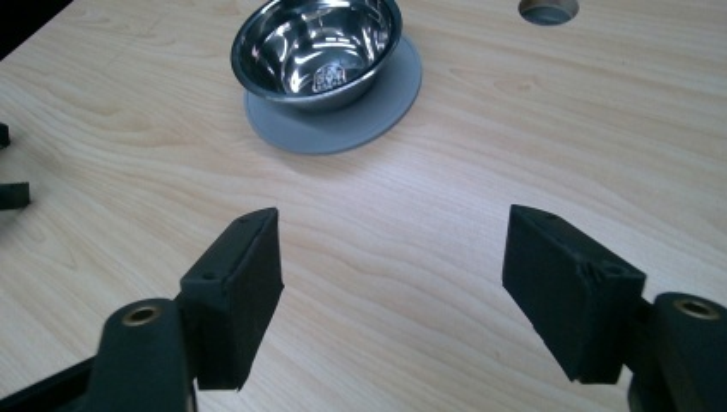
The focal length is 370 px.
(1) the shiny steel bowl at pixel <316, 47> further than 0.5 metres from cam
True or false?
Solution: false
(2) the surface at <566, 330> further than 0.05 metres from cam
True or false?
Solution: true
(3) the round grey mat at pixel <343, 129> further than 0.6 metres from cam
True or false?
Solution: false
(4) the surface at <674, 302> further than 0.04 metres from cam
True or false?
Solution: true
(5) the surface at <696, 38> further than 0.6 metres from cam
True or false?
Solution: false
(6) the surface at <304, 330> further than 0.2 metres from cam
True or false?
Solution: true
